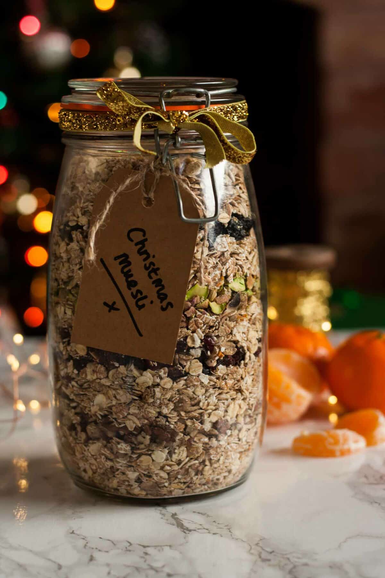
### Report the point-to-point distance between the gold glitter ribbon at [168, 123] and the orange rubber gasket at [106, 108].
Measured in 3D, the distance from the gold glitter ribbon at [168, 123] to the orange rubber gasket at [106, 108] is 1.5 inches.

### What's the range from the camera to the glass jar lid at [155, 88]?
The photo places the glass jar lid at [155, 88] at a depth of 21.6 inches.

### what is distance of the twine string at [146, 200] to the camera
The camera sees the twine string at [146, 200] at a depth of 21.7 inches.

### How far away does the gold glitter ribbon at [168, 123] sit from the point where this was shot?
The distance from the camera to the gold glitter ribbon at [168, 123] is 21.3 inches.

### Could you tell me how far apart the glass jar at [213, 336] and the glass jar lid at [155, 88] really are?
The actual distance between the glass jar at [213, 336] and the glass jar lid at [155, 88] is close to 5.2 inches.

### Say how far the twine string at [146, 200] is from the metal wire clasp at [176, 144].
Between the twine string at [146, 200] and the metal wire clasp at [176, 144], the distance is 1.3 inches.

